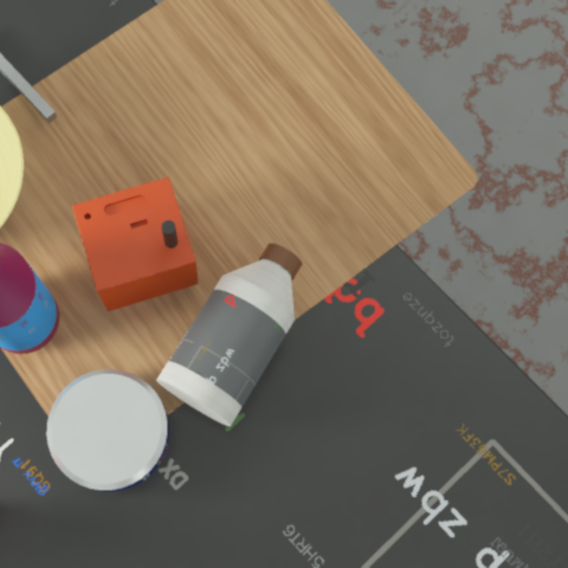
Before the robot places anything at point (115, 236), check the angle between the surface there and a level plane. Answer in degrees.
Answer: 0°
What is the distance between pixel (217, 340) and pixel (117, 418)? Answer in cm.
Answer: 9cm
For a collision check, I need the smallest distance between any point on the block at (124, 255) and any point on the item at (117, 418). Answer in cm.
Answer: 5cm
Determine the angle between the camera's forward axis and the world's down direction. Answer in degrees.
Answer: 15°
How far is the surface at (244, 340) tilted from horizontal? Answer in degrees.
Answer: 19°
